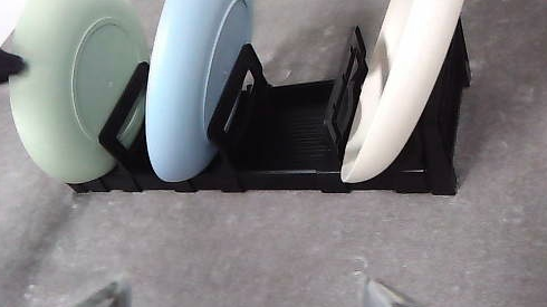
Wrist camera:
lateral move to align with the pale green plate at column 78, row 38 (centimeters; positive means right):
-13.9
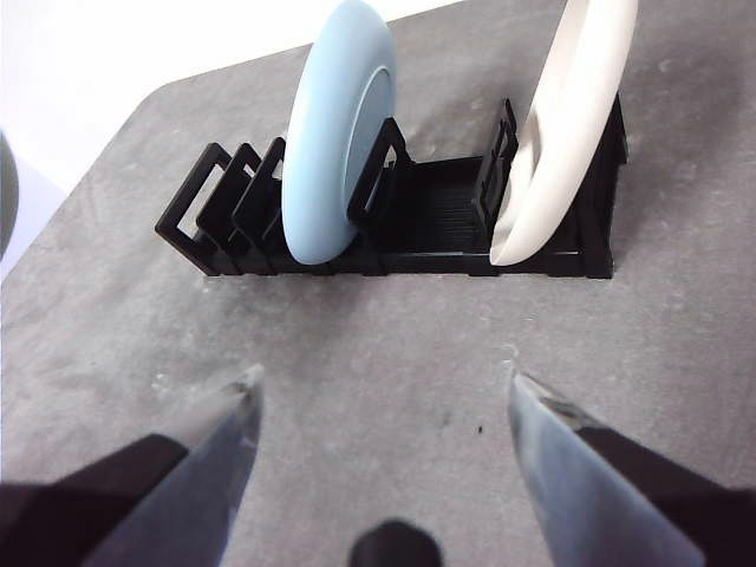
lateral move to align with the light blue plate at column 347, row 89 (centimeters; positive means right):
-2.4
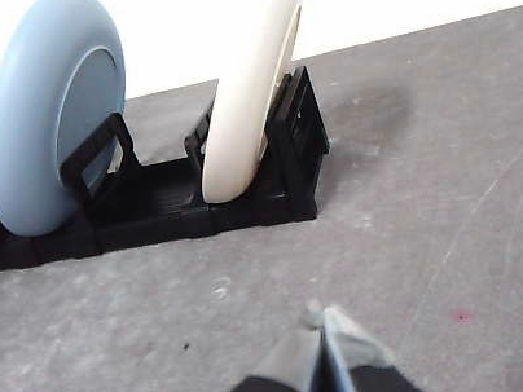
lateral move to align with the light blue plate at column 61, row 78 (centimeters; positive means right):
-17.8
